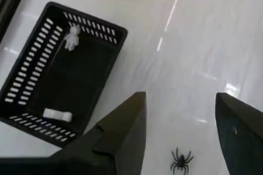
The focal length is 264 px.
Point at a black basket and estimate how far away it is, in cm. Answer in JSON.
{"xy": [58, 72], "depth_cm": 36.3}
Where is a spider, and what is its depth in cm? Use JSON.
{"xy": [179, 161], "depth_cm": 33.6}
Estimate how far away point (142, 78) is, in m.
0.364
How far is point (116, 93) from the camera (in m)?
0.360
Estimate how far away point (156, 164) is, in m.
0.337
